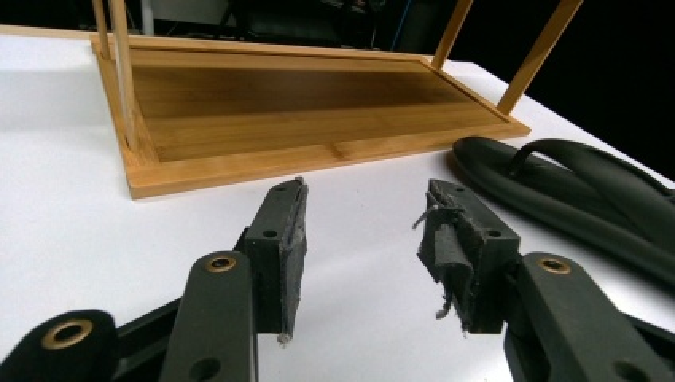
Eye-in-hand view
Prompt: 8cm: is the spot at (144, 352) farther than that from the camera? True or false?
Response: false

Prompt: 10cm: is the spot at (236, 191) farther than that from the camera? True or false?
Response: true

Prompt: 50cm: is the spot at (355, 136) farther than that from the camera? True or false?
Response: false

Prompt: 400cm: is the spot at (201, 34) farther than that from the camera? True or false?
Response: false

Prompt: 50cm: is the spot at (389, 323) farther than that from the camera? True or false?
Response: false

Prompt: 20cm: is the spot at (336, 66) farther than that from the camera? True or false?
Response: true

